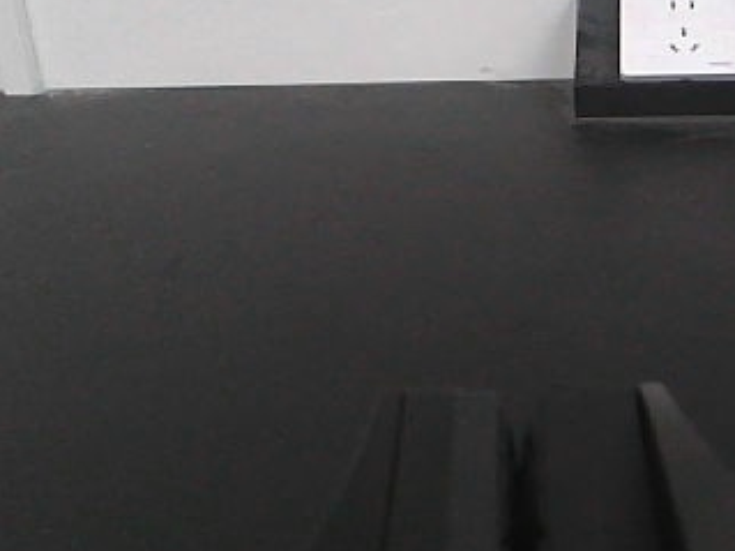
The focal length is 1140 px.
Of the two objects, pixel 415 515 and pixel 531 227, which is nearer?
pixel 415 515

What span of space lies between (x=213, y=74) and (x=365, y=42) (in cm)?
12.4

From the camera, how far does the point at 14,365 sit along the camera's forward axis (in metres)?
0.52

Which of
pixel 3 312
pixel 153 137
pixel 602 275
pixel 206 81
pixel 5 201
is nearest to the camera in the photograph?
pixel 602 275

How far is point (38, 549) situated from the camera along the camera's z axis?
403 mm

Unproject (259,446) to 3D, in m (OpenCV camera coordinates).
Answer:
(-0.039, 0.063, 0.439)

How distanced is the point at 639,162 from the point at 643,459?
21.76 inches

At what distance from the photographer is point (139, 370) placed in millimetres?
500

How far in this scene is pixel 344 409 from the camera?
453mm

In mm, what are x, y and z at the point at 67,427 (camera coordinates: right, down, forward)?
(-114, 58, 469)

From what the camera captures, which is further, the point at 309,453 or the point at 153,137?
the point at 153,137

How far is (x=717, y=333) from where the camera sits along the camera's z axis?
46.7 centimetres

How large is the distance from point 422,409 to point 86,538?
1.048 ft

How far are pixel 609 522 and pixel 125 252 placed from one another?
1.737 feet

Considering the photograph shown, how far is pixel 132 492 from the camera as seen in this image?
42.5 cm

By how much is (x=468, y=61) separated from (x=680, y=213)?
0.31 m

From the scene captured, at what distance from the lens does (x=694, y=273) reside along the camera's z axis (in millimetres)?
513

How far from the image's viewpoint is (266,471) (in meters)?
0.42

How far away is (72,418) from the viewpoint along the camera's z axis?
474 millimetres

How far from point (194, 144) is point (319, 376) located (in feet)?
0.97

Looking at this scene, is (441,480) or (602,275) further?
(602,275)

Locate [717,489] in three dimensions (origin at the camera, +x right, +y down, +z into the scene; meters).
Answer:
(0.029, 0.018, 0.094)

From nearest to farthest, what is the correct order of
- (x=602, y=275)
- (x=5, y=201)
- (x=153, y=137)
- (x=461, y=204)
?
(x=602, y=275)
(x=461, y=204)
(x=5, y=201)
(x=153, y=137)
